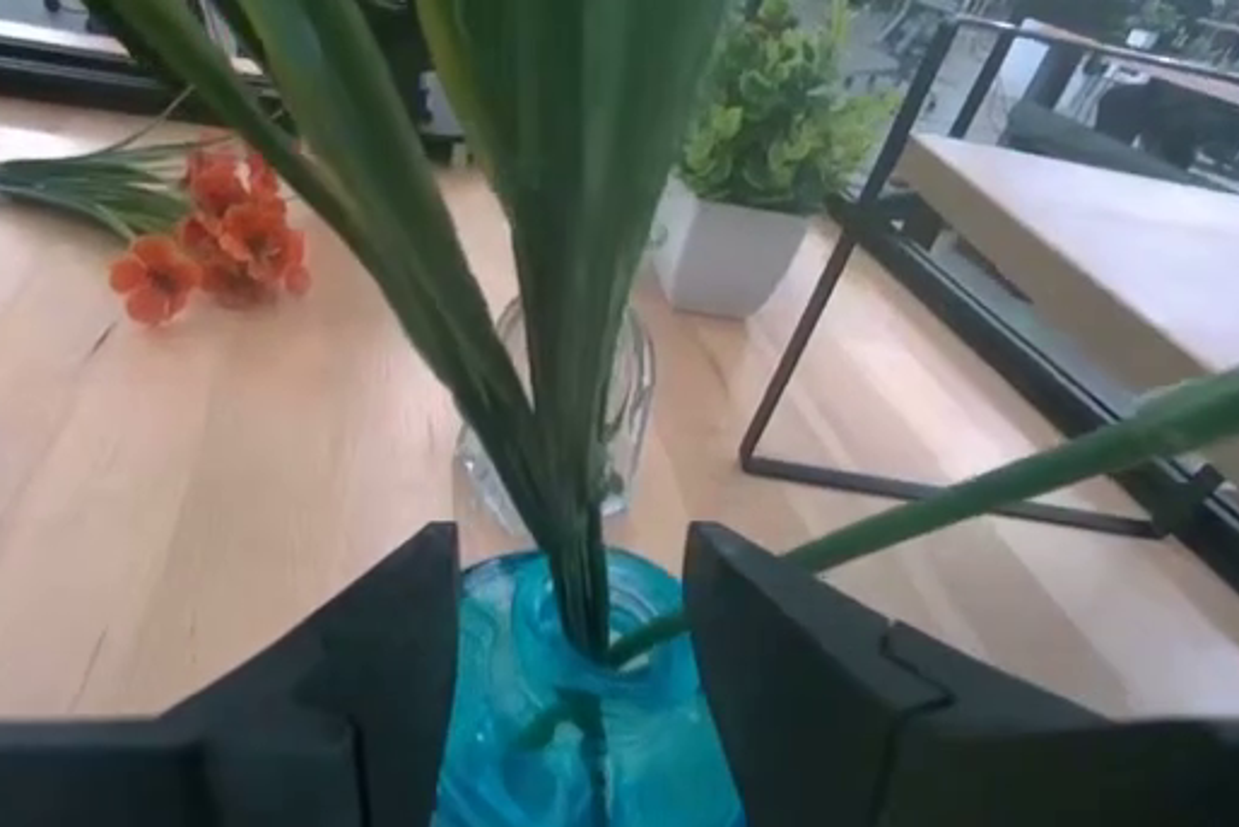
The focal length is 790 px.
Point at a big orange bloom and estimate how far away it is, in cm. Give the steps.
Location: (157, 276)
Endpoints: (126, 305), (181, 251)
Size in the image = √((181 - 126)² + (305 - 251)²) = 77 px
Real size ≈ 3.3 cm
Depth = focal length · real size / size in the image = 790 · 3.3 / 77 = 33.9 cm
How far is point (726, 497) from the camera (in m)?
0.320
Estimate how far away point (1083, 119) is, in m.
3.033
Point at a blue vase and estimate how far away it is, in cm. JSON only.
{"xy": [517, 818], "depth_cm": 12.4}
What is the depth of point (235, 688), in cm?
6.2
